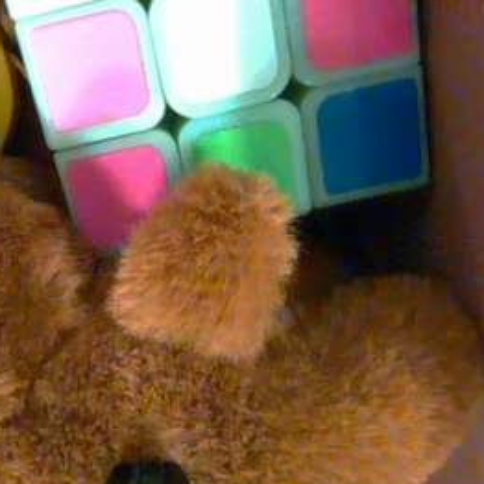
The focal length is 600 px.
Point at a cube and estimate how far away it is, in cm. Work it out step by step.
Pixel: (218, 26)
Edges: (158, 56), (286, 26)
Apparent span = sqrt((286 - 158)^2 + (56 - 26)^2) = 131 px
True span ≈ 1.8 cm
Distance = focal length * true span / apparent span = 600 * 1.8 / 131 = 8.2 cm
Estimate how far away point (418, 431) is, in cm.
8.7
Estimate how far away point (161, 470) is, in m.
0.086
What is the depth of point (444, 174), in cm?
8.8
